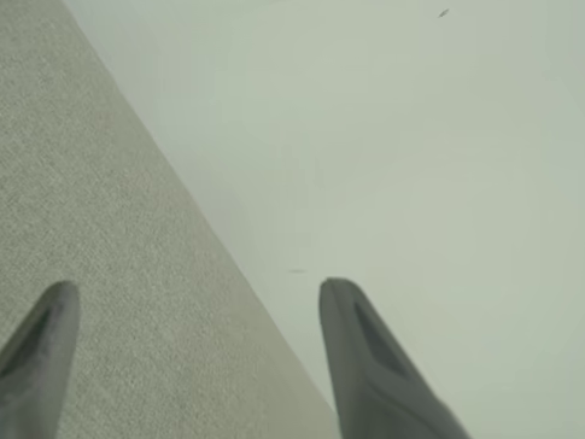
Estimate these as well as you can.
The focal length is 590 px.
(1) Need the camera-distance difference: the spot at pixel (139, 89) minus the spot at pixel (148, 322).
A. 36 millimeters
B. 74 millimeters
C. 149 millimeters
D. 301 millimeters
Solution: D. 301 millimeters
(2) Camera-to-spot at pixel (294, 68) range?
A. 60 millimeters
B. 276 millimeters
C. 129 millimeters
D. 588 millimeters
Solution: D. 588 millimeters
(3) What's the front-to-back distance from the spot at pixel (204, 346) to the spot at pixel (292, 431), relative to the camera?
A. 74 millimeters
B. 18 millimeters
C. 37 millimeters
D. 9 millimeters
Solution: A. 74 millimeters
(4) Find the distance between the spot at pixel (59, 19) and the camera.
A. 800 millimeters
B. 371 millimeters
Solution: B. 371 millimeters
(5) In this picture, how far from the camera is the spot at pixel (0, 3)?
A. 301 millimeters
B. 520 millimeters
C. 899 millimeters
Solution: A. 301 millimeters
(6) How far would I have to move to get from the spot at pixel (204, 346) to the spot at pixel (292, 431) in a straight line?
A. 118 millimeters
B. 33 millimeters
C. 62 millimeters
D. 224 millimeters
Solution: A. 118 millimeters
